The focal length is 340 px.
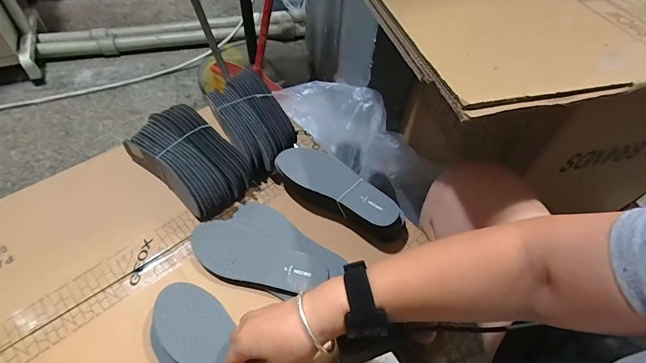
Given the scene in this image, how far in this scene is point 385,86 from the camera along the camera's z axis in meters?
0.944

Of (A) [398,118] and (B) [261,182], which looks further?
(A) [398,118]

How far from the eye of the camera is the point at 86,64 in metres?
1.352

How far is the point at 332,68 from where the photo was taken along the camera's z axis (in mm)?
1134

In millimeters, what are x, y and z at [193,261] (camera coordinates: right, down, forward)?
(-176, 109, 470)

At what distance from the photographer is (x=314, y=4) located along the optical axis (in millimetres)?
1239

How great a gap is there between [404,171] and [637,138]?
39.3cm

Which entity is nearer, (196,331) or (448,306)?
(448,306)

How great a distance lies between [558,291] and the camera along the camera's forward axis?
0.244 metres

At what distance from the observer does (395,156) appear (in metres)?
0.724

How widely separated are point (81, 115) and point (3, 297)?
918 mm

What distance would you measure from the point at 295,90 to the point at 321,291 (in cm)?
68.2

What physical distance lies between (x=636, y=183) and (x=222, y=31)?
4.794ft

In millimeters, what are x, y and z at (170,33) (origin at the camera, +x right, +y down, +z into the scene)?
(-647, -631, 1463)

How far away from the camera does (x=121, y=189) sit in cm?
54.3

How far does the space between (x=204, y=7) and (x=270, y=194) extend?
1.635m

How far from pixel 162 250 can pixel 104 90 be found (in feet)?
3.460

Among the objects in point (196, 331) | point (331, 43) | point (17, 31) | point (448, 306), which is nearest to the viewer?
point (448, 306)

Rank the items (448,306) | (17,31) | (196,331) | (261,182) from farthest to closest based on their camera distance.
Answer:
1. (17,31)
2. (261,182)
3. (196,331)
4. (448,306)

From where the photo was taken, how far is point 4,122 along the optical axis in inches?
44.35

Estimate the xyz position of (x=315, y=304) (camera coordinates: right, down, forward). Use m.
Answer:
(-0.006, 0.108, 0.301)

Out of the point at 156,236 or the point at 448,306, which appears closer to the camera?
the point at 448,306

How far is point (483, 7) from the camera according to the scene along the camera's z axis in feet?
1.895
